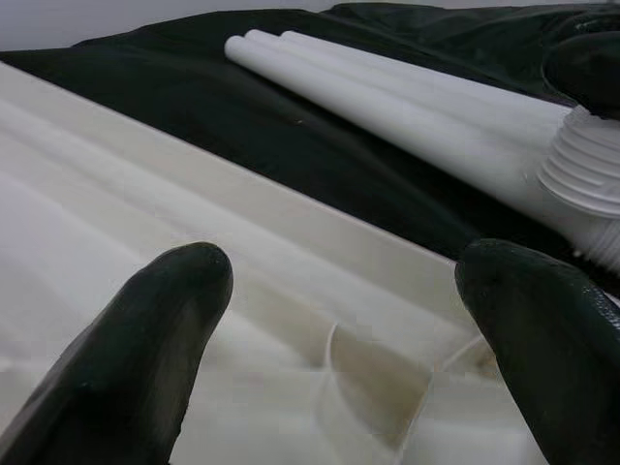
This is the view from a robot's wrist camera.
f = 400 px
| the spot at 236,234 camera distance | 0.19 meters. |
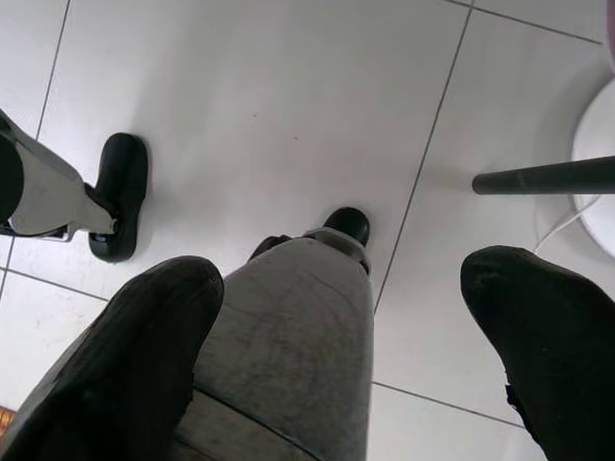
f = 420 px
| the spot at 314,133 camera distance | 0.60 meters. |
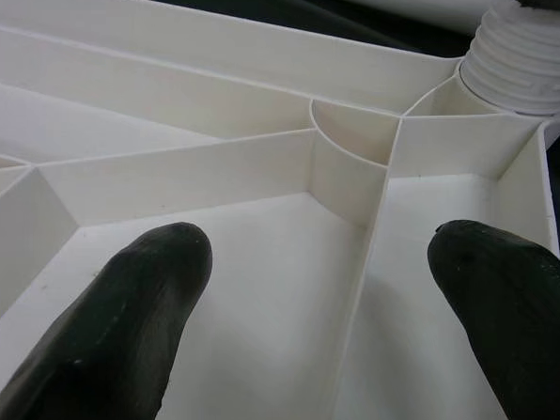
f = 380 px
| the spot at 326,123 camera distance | 0.17 meters. |
